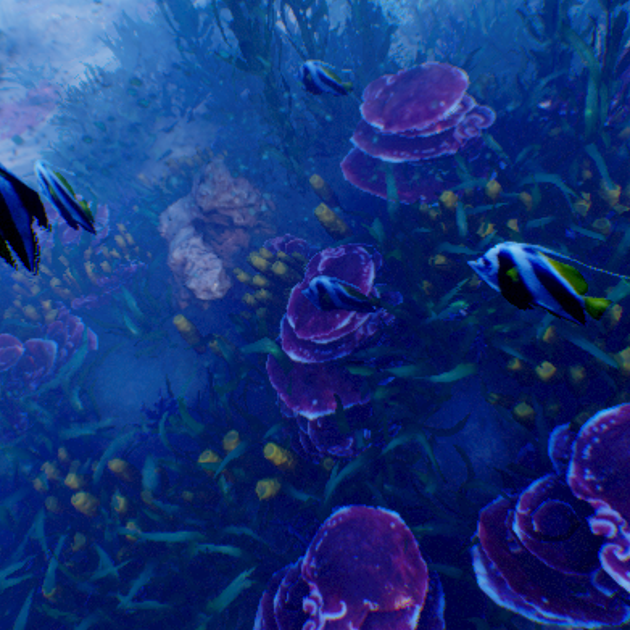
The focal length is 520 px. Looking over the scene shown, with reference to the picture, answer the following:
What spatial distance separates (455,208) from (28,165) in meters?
10.4

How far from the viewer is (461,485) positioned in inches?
161

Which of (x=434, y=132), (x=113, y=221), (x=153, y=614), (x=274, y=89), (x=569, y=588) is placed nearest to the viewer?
(x=569, y=588)

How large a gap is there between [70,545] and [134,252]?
14.0 ft

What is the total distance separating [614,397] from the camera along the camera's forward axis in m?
3.79

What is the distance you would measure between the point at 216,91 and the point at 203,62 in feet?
2.42

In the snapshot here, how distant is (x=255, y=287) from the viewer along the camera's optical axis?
5.97 metres

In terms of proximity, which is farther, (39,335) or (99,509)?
(39,335)

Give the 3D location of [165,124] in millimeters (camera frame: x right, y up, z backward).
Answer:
(-3189, 4042, -10342)

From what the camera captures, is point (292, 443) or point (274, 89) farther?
point (274, 89)

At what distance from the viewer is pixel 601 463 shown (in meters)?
3.28

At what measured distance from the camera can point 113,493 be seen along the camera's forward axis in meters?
5.18

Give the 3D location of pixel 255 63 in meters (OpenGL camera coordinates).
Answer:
(-0.71, 2.95, -5.72)

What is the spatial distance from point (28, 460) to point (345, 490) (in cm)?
357

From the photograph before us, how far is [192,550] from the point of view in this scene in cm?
450

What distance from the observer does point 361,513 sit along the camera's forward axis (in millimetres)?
3951

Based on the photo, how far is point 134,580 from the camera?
4.31 metres

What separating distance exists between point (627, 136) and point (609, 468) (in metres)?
3.45

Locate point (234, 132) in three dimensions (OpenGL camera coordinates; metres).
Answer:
(-1.54, 3.46, -9.35)

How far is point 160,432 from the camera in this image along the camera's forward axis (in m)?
5.03

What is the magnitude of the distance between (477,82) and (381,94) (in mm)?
1374

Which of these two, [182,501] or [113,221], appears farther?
[113,221]

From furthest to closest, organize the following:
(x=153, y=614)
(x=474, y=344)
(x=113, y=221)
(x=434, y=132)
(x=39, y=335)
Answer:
(x=113, y=221) → (x=39, y=335) → (x=434, y=132) → (x=474, y=344) → (x=153, y=614)
